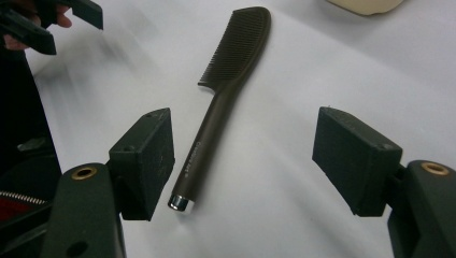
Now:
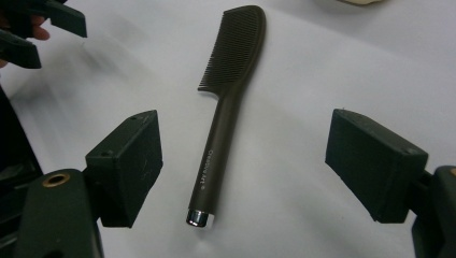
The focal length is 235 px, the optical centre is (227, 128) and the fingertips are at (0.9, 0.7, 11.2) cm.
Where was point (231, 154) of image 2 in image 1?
[219, 147]
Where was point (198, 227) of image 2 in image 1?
[178, 211]
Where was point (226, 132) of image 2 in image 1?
[216, 127]
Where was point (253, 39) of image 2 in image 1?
[256, 40]
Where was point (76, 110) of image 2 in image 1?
[89, 94]
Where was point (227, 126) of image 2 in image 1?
[218, 121]
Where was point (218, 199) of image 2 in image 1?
[201, 187]
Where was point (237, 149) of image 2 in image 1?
[225, 144]
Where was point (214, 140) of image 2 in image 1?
[204, 133]
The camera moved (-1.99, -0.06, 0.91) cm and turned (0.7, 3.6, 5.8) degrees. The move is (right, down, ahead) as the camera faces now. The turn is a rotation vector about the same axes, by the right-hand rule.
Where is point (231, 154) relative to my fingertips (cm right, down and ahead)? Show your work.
In image 1: (219, 147)
Lens distortion: small
With the camera's turn undone = (219, 147) rotated by (-0.7, -3.6, -5.8) degrees = (206, 151)
Parallax in x = 206 − 231 = -25 px
Pixels from centre = 206 − 227 = -21 px
Depth = (focal length × move right − pixels from centre × move ahead) / parallax = (235 × (-1.99) − (-21) × 0.91) / (-25) = (-467.65 − (-19.11)) / (-25) = -448.54 / (-25) = 17.9 cm
Right of the camera = (x − centre x) × depth / focal length = (231 − 227) × 17.9 / 235 = 0.3 cm
Down from the camera = (y − centre y) × depth / focal length = (154 − 128) × 17.9 / 235 = 2.0 cm
From the fingertips = (right, down, depth) − fingertips = (0.3, 2.0, 17.9) − (0.9, 0.7, 11.2) = (-0.6, 1.3, 6.7) cm
Would the fingertips close on that exact spot? no
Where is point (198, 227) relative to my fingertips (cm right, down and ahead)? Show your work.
In image 1: (178, 211)
Lens distortion: small
With the camera's turn undone = (178, 211) rotated by (-0.7, -3.6, -5.8) degrees = (171, 221)
Parallax in x = 171 − 198 = -27 px
Pixels from centre = 171 − 227 = -56 px
Depth = (focal length × move right − pixels from centre × move ahead) / parallax = (235 × (-1.99) − (-56) × 0.91) / (-27) = (-467.65 − (-50.96)) / (-27) = -416.69 / (-27) = 15.4 cm
Right of the camera = (x − centre x) × depth / focal length = (198 − 227) × 15.4 / 235 = -1.9 cm
Down from the camera = (y − centre y) × depth / focal length = (227 − 128) × 15.4 / 235 = 6.5 cm
From the fingertips = (right, down, depth) − fingertips = (-1.9, 6.5, 15.4) − (0.9, 0.7, 11.2) = (-2.8, 5.8, 4.2) cm
Would the fingertips close on that exact spot? no
